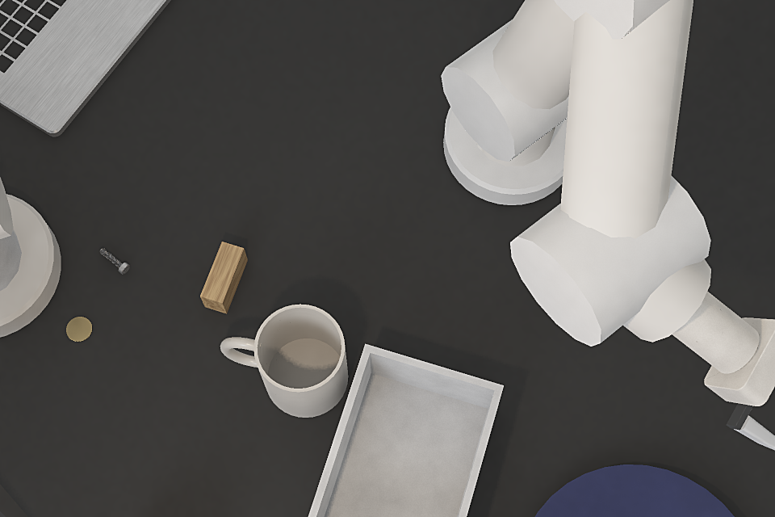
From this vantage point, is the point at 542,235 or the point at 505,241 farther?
the point at 505,241

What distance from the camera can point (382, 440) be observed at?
1.097 metres

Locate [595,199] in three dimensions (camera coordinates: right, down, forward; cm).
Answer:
(15.0, -4.2, 84.6)

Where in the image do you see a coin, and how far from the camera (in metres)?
(79,329), 1.135 metres

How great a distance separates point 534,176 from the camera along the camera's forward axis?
45.51 inches

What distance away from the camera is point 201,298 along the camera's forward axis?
1.120 metres

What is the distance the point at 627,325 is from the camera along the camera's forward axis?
91.6 centimetres

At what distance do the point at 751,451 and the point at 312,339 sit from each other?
1.396 feet

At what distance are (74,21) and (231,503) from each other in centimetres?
53.7

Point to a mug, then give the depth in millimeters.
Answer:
(297,359), 1123 millimeters

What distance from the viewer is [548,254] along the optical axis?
85.5 cm

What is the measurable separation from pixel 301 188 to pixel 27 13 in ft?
1.163

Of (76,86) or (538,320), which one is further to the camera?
(76,86)

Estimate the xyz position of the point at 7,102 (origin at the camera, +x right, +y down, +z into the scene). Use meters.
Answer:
(-0.391, -0.161, 1.209)

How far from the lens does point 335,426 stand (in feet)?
3.623

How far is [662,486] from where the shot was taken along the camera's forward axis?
3.509 feet

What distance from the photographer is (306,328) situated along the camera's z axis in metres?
1.099

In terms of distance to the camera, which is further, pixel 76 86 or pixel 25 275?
pixel 76 86

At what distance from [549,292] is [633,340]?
0.261 meters
